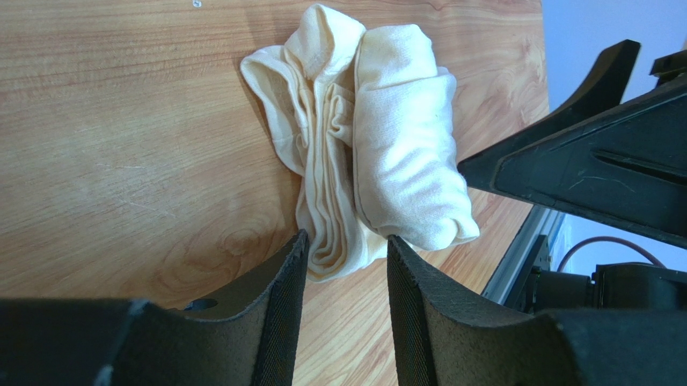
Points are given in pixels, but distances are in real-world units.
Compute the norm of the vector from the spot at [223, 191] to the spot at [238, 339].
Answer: About 0.082 m apart.
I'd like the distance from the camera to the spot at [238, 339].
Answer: It's about 0.055 m away.
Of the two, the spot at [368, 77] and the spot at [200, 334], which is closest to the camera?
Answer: It looks like the spot at [200, 334] is nearer.
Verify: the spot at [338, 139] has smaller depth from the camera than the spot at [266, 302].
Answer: no
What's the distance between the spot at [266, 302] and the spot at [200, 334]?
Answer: About 0.034 m apart.
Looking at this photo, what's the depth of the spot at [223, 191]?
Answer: The depth is 0.128 m.
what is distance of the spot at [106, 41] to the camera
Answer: Its depth is about 0.099 m.
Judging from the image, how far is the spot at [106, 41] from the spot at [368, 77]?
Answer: Best guess: 0.084 m.
